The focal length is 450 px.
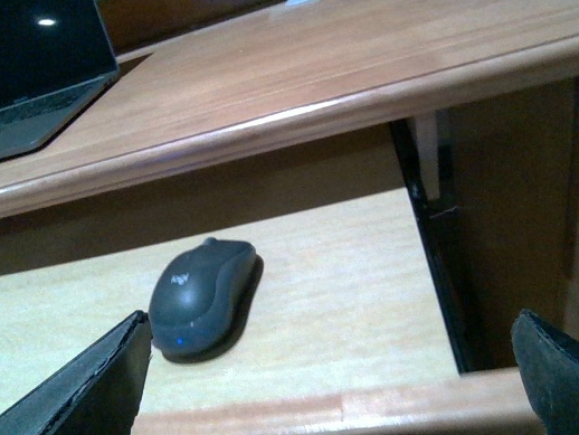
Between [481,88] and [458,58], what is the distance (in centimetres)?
2.6

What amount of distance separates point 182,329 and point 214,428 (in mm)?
66

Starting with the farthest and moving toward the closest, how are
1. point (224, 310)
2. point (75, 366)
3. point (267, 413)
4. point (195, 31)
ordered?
point (195, 31) > point (224, 310) > point (267, 413) > point (75, 366)

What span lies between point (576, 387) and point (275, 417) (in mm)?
132

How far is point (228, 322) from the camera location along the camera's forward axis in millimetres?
255

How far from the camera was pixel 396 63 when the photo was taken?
0.315 m

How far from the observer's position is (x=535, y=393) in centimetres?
9.2

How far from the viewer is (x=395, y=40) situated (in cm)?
35.7

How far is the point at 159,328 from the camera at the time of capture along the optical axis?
24.6cm

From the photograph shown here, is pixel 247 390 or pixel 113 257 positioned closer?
pixel 247 390

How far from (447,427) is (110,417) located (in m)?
0.133

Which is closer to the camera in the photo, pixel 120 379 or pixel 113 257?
pixel 120 379

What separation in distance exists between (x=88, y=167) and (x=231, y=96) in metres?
0.122

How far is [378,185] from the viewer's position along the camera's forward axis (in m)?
0.339

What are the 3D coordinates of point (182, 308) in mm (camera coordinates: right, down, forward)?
(-59, 50, 245)

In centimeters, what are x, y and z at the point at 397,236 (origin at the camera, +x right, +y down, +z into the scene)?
(7.0, 1.2, 28.8)

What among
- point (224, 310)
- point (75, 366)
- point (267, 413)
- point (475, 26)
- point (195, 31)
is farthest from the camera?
point (195, 31)

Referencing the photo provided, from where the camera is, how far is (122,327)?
9.1cm

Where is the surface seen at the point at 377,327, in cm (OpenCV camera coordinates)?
(4.7, 5.9, 23.7)

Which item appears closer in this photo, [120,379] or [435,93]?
[120,379]

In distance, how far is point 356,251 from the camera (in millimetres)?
288

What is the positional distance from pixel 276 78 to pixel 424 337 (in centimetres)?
23.8

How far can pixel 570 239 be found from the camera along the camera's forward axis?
1.147ft
